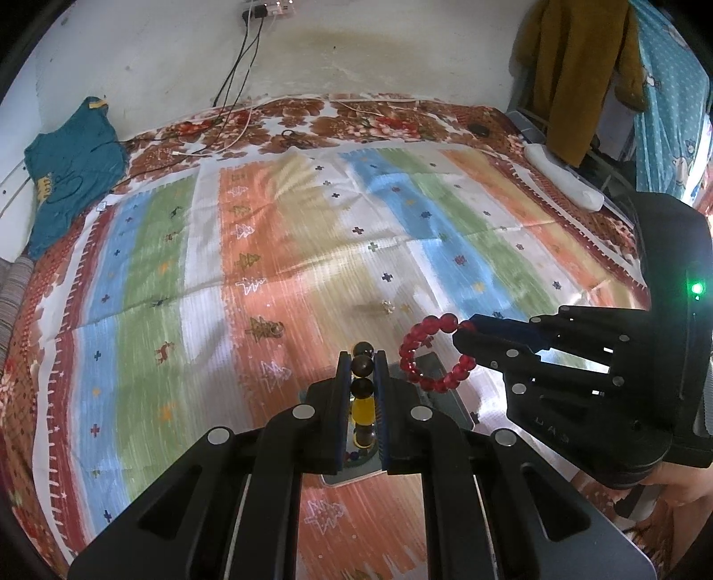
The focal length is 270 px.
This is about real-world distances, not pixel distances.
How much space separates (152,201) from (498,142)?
47.20 inches

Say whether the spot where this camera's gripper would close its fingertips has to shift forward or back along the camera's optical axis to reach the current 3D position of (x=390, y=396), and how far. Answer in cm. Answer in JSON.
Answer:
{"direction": "back", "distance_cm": 4.4}

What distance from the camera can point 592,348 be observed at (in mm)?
118

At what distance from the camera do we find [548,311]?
0.40 metres

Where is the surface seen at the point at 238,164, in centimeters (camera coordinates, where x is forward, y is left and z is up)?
(57.5, 30.5, 32.0)

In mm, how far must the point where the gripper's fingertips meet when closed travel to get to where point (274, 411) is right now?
185

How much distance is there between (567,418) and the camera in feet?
0.26

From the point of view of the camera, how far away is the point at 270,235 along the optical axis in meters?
0.43

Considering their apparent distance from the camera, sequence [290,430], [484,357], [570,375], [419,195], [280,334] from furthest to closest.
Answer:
[419,195] > [280,334] > [484,357] > [570,375] > [290,430]

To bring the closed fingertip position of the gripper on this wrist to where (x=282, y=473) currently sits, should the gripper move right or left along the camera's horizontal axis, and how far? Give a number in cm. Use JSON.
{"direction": "left", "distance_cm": 1.8}

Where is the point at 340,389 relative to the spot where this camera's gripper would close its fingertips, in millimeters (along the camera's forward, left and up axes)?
(-39, 7, 2)

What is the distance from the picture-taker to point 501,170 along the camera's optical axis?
0.77 meters

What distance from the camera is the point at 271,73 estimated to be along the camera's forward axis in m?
0.69

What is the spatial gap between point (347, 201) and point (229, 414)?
42.1 cm

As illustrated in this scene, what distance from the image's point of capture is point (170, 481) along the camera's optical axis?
42mm

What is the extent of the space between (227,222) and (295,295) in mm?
214

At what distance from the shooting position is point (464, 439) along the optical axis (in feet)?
0.21

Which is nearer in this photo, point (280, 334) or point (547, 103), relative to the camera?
point (280, 334)

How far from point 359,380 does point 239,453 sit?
6.1cm

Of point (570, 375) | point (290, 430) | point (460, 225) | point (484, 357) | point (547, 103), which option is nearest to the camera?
point (290, 430)

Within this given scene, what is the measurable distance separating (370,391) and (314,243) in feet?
1.12

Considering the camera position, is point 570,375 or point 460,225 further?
point 460,225

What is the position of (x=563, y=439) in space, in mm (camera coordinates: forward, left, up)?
(72, -76, -55)

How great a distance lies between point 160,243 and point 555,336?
560 mm

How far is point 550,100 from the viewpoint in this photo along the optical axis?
0.74 m

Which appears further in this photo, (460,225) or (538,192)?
(538,192)

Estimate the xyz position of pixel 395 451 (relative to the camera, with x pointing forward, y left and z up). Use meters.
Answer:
(0.064, -0.009, -0.042)
